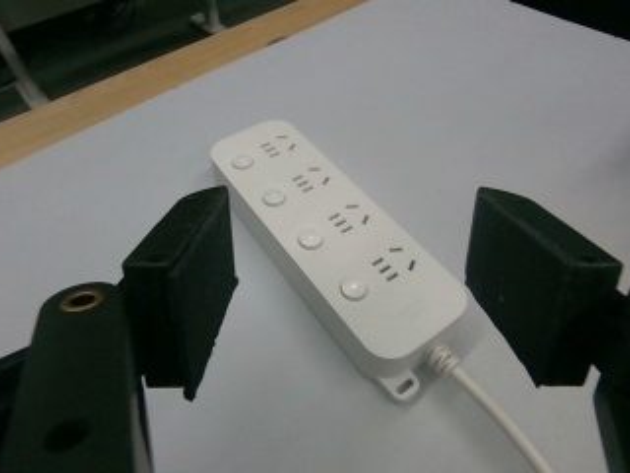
How far away does the surface at (504,385) sit from the point where this was shot? -> 23 cm.
How far does the camera sit from the surface at (629,69)? -> 41 cm.
In this picture, how far from the camera is the surface at (54,36)? -> 180 cm.
Kindly provide the distance between the surface at (319,109) and the surface at (481,99). -> 15 cm.
Distance of the surface at (319,109) from the lens? -> 39 cm.
